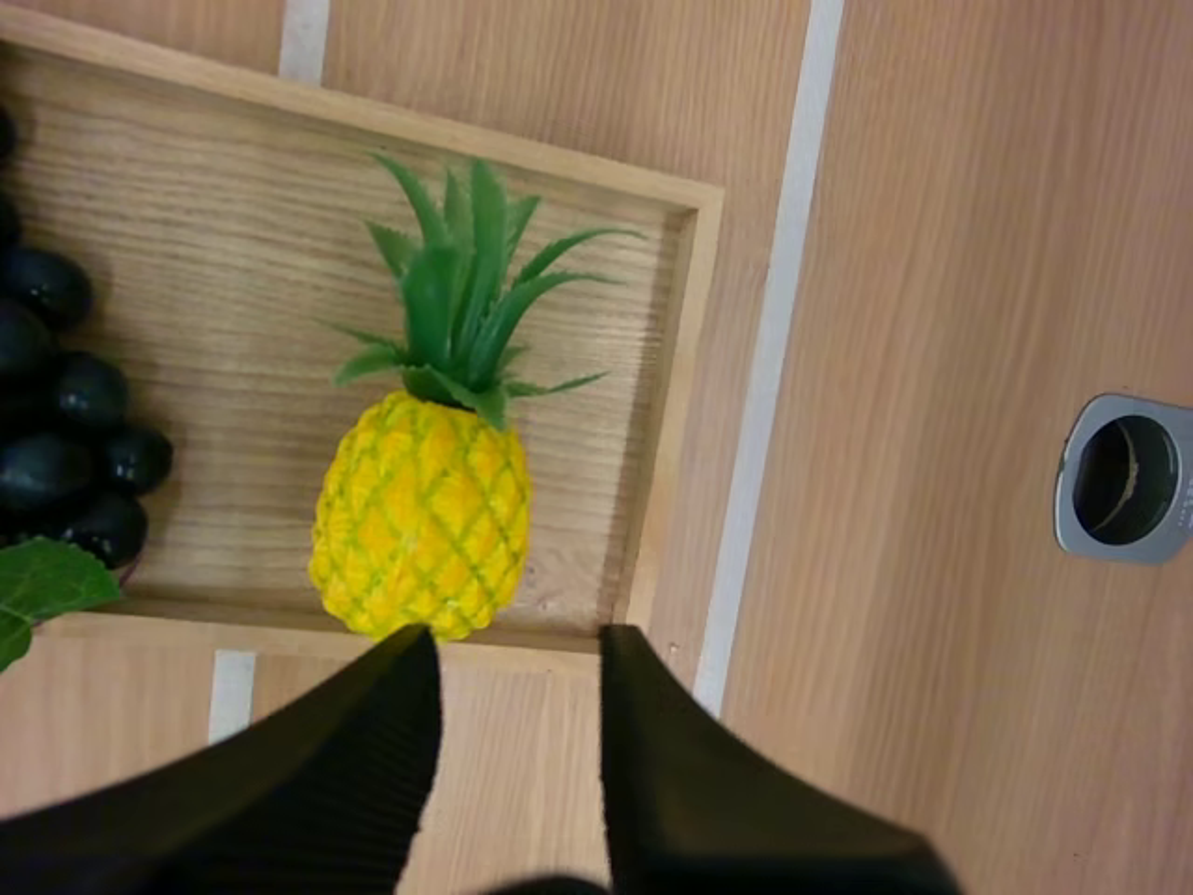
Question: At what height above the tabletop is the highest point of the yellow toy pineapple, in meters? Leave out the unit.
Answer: 0.07

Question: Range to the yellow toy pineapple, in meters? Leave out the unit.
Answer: 0.17

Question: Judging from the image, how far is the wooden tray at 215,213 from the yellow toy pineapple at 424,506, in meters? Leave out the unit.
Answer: 0.11

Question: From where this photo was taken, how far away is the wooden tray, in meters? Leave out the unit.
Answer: 0.21

